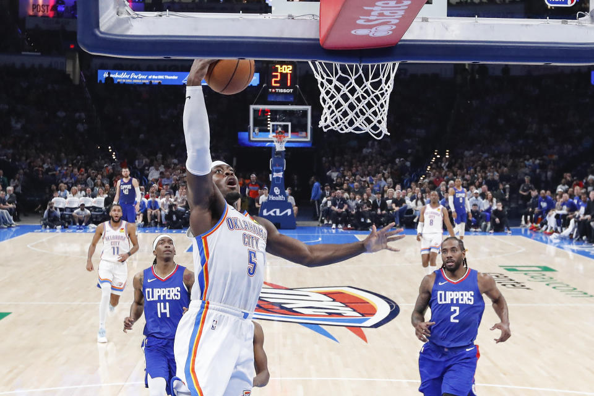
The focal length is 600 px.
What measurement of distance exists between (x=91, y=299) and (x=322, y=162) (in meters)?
16.9

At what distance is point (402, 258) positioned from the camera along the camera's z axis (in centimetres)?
1322

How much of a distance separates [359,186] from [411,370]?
1361 centimetres

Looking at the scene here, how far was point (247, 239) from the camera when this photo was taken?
2.83 metres

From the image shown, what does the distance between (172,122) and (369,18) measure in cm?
2427

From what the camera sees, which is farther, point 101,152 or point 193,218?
point 101,152

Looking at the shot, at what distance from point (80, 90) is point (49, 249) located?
14.6 meters

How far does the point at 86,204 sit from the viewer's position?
741 inches

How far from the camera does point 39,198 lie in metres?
21.4

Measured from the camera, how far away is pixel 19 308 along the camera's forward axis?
335 inches

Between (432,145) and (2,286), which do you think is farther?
(432,145)

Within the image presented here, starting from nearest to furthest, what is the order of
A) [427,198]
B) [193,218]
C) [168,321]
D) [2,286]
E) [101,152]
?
[193,218]
[168,321]
[2,286]
[427,198]
[101,152]

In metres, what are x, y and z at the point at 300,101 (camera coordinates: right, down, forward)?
(0.14, -4.03, 25.28)

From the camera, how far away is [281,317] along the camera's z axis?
26.5 ft

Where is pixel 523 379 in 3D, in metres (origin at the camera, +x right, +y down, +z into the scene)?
(2.19, 1.75, 5.84)

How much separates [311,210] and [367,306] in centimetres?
1558

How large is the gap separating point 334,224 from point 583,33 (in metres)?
15.8

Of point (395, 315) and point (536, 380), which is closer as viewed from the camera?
point (536, 380)

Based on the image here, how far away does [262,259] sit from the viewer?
2924 millimetres

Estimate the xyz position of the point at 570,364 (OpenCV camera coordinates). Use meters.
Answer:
(2.84, 1.73, 6.28)

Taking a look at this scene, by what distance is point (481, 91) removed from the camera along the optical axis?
26.9m

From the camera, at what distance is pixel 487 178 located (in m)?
21.0

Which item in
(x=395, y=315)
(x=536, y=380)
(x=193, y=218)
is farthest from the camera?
(x=395, y=315)
